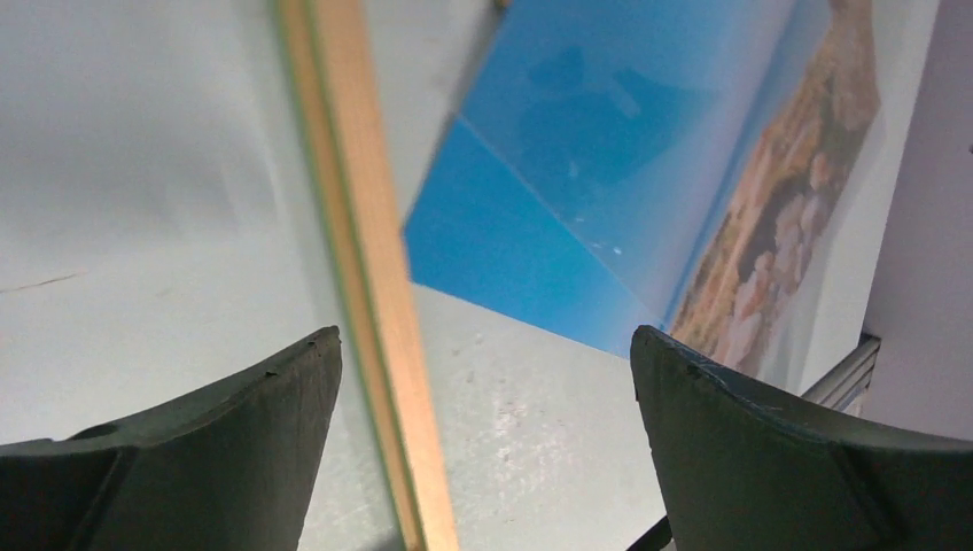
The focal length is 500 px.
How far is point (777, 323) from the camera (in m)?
0.443
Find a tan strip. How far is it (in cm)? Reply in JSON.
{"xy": [329, 52], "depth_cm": 15.6}
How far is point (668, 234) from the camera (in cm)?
29.9
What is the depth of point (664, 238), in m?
0.298
